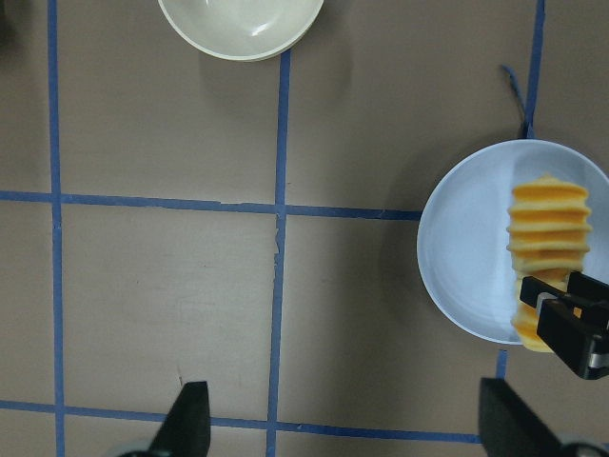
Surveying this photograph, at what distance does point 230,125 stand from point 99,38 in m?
0.158

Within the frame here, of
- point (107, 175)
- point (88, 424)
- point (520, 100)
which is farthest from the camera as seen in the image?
point (88, 424)

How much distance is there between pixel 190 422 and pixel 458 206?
37.8 cm

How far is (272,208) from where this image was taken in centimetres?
45.6

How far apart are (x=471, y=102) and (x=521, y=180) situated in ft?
0.305

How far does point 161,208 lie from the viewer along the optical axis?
462 millimetres

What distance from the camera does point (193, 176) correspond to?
0.456 meters

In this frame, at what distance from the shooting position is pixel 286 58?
0.438 meters

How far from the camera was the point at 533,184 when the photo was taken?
13.95 inches

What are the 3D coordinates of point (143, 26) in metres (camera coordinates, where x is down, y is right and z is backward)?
(-0.204, -0.164, -0.441)

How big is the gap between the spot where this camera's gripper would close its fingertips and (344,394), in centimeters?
34.0

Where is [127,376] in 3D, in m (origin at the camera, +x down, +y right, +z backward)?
(0.161, -0.198, -0.486)

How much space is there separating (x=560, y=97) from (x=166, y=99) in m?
0.392

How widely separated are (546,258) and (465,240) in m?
0.115

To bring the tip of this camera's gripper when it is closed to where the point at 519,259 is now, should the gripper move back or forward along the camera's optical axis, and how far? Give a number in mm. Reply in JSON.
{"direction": "forward", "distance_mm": 193}

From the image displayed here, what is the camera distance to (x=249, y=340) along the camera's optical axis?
47.5 centimetres

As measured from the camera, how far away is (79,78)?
1.477 feet

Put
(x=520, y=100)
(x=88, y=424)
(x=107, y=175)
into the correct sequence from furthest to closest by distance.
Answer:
(x=88, y=424), (x=107, y=175), (x=520, y=100)

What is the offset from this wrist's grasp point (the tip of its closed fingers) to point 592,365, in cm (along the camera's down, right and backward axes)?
(1.7, 14.5, -8.2)

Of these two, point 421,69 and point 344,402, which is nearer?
point 421,69

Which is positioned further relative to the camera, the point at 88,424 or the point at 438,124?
the point at 88,424

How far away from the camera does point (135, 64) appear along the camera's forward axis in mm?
446

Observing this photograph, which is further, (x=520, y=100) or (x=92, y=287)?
(x=92, y=287)

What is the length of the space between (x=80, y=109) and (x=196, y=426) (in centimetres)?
42.2

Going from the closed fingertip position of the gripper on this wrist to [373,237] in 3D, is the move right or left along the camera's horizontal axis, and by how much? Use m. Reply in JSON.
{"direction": "right", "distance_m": 0.056}

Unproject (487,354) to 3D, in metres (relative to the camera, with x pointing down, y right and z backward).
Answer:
(0.131, 0.191, -0.466)

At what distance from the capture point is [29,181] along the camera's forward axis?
0.465m
